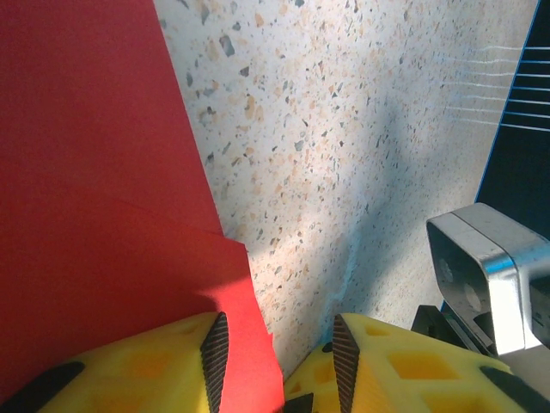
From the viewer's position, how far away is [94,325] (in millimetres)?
68

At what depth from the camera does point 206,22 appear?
0.225ft

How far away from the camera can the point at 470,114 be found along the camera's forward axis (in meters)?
0.289

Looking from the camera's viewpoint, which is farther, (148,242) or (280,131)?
(280,131)

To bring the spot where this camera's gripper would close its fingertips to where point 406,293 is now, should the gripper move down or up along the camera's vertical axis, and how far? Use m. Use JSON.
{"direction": "down", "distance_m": 0.043}

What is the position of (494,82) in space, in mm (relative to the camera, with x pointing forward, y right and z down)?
(334, 222, -125)

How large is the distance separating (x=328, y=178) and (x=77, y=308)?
9.1 centimetres

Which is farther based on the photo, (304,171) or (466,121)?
(466,121)

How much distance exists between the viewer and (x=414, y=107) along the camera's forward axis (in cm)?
17.7

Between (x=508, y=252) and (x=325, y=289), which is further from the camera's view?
(x=325, y=289)

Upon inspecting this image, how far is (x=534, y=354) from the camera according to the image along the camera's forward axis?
12.2cm

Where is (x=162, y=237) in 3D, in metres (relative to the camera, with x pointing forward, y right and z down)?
(0.076, -0.025, 0.007)

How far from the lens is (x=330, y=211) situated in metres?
0.135

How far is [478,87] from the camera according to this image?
0.286 m

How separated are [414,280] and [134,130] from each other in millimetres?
299

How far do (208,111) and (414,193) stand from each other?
18.5cm

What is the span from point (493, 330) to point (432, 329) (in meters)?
0.052

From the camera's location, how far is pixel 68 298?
62 millimetres

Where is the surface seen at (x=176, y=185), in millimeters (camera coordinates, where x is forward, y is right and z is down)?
(73, -22, -5)

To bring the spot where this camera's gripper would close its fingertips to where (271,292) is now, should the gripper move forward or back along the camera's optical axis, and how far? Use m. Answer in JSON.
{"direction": "forward", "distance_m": 0.025}

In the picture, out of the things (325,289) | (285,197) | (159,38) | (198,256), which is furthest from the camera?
(325,289)

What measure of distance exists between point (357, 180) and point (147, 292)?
0.101 m

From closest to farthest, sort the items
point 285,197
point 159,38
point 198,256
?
point 159,38 → point 198,256 → point 285,197

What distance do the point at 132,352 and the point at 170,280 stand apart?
0.058 feet

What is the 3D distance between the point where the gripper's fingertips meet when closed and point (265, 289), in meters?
0.023

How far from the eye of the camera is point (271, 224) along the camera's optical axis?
107 millimetres

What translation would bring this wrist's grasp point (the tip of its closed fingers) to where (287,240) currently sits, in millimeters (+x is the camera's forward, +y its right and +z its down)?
(23, 3, -22)
